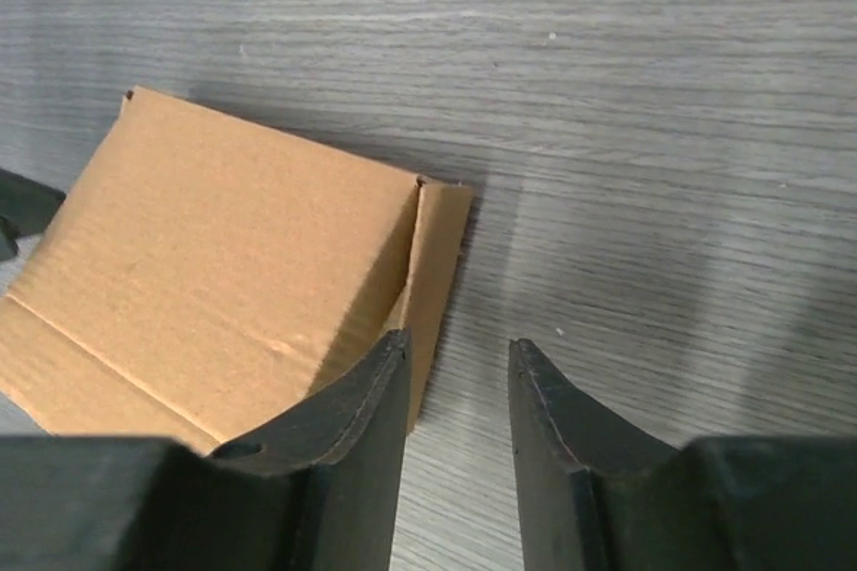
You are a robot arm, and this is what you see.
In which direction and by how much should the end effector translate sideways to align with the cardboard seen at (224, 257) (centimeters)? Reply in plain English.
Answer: The arm's lateral step to align the jaws with the cardboard seen at (224, 257) is 6.7 cm to the left.
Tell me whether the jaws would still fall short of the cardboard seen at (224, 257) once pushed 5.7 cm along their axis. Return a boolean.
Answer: False
